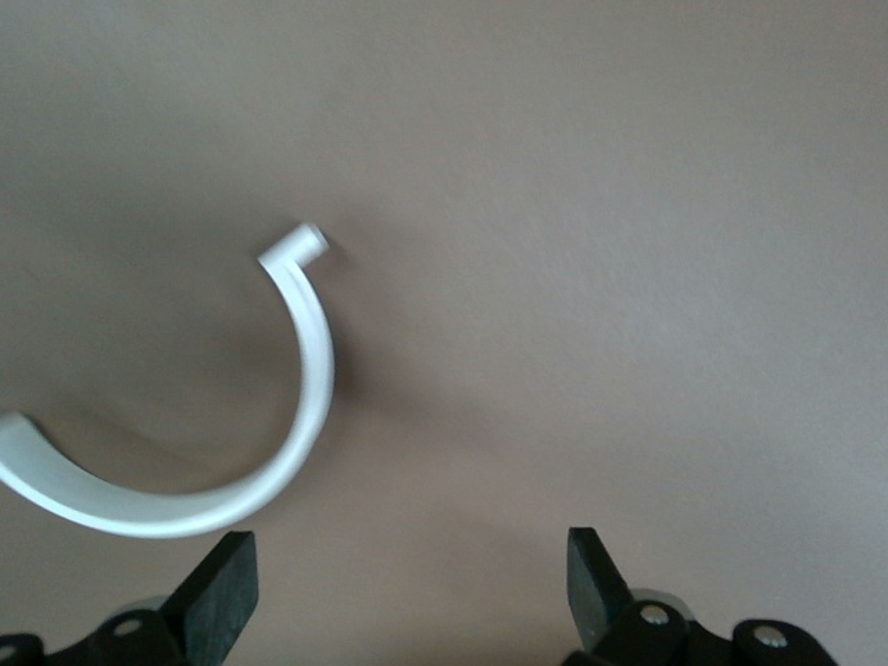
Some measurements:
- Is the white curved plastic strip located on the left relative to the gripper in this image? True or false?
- true
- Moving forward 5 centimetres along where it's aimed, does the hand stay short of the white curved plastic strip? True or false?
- true
